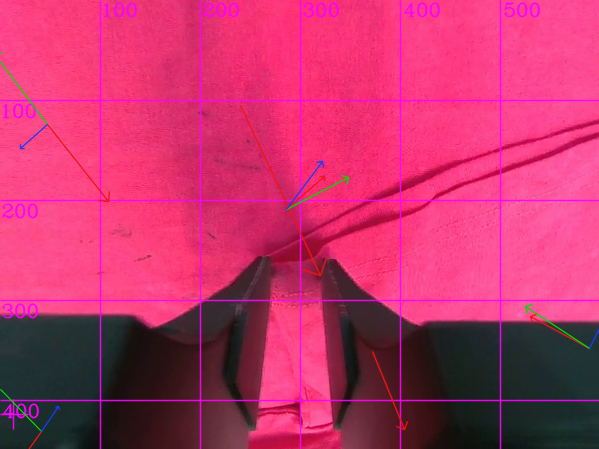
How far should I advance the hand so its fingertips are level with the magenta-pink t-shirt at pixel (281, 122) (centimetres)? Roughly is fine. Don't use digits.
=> Three centimetres.
